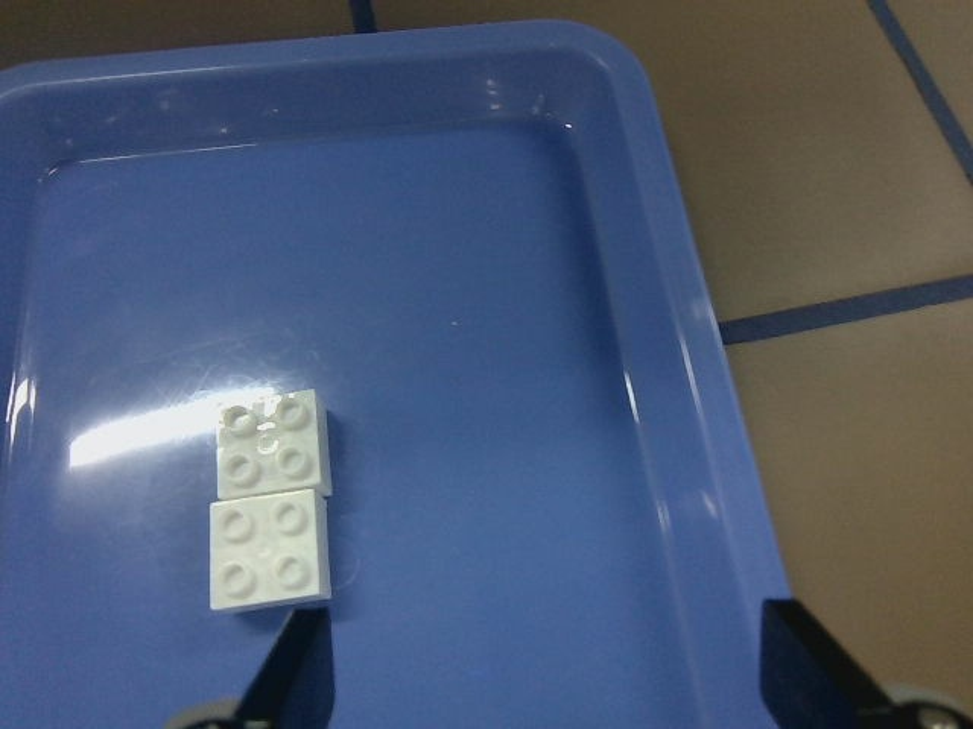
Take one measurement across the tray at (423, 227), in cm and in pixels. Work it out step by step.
Actual size ≈ 24.7 cm
Opposite edges: (11, 375), (727, 375)
Size in pixels = 727 − 11 = 716 px
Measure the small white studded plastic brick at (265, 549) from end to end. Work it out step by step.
Actual size ≈ 3.4 cm
Opposite edges: (210, 553), (326, 546)
Size in pixels = √((326 − 210)² + (553 − 546)²) = 116 px
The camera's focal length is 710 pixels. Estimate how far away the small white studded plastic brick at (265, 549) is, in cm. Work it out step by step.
Depth = focal length × actual size / size in pixels = 710 × 3.4 / 116 = 20.8 cm
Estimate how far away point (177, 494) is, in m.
0.238
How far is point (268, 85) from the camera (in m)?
0.274
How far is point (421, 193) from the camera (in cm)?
28.4
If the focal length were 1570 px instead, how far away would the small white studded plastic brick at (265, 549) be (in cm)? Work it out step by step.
Depth = focal length × actual size / size in pixels = 1570 × 3.4 / 116 = 46.0 cm
